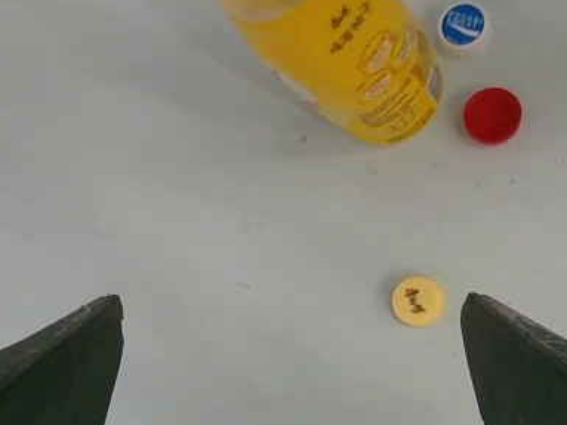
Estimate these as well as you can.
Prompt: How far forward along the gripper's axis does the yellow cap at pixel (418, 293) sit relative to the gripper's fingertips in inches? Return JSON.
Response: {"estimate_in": 4.3}

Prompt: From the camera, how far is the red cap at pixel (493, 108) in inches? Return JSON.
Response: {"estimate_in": 13.1}

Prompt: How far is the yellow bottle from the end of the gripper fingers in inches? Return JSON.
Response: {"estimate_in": 4.6}

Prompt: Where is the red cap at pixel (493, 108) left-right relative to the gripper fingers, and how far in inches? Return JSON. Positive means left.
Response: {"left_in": -4.5}

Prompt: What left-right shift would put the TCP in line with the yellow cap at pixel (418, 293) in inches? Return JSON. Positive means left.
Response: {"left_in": -2.8}

